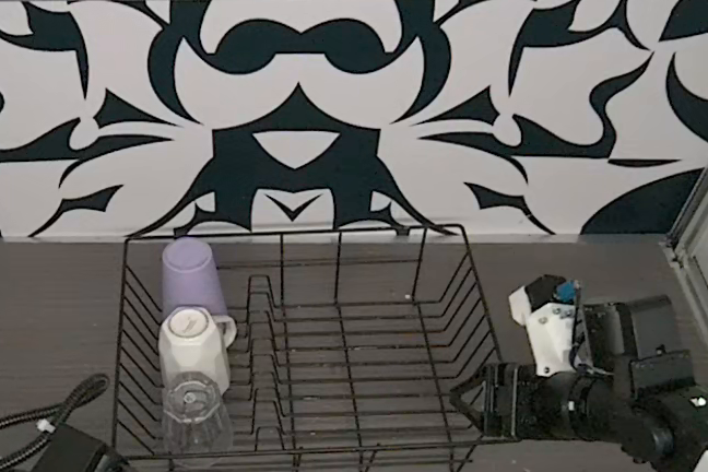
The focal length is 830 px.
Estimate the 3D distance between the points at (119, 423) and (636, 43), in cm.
78.9
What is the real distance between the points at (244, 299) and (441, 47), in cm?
40.8
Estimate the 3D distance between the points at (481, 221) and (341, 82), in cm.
32.5
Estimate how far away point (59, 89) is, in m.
1.088
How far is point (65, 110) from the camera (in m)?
1.109
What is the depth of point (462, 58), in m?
1.061
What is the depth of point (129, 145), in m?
1.159
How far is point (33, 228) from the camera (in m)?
1.267
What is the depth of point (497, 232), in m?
1.244
